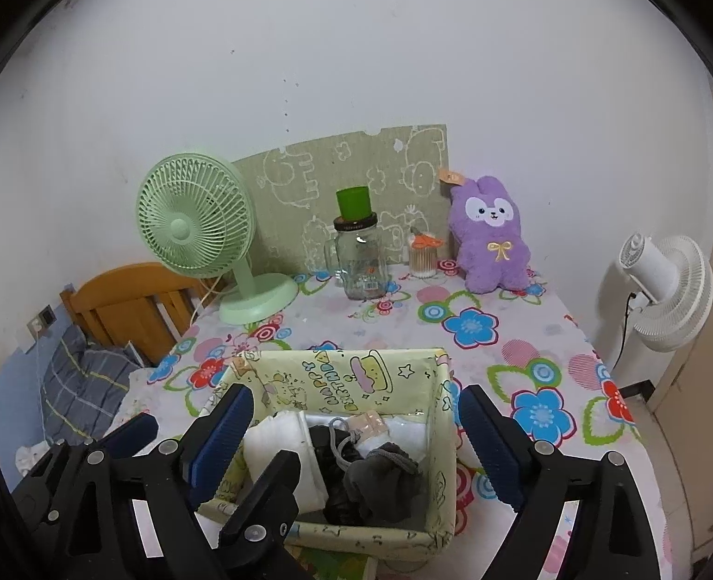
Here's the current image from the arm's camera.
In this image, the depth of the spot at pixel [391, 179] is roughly 20.8 in.
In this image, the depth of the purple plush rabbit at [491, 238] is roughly 17.0 in.
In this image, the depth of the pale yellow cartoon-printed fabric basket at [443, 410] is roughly 6.8 in.
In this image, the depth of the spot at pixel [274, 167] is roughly 21.0 in.
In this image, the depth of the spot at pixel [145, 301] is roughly 27.8 in.
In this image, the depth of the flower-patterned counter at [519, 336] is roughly 13.7 in.
